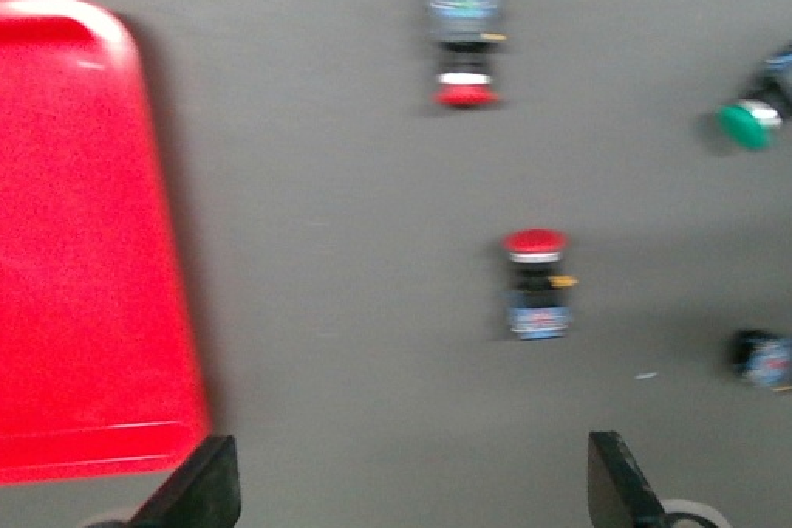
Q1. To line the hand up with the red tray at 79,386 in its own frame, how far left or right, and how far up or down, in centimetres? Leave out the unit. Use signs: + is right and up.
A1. [-27.3, -6.8]

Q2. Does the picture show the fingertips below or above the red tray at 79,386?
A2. below

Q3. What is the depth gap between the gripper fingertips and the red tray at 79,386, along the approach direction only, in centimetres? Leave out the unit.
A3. 27.9

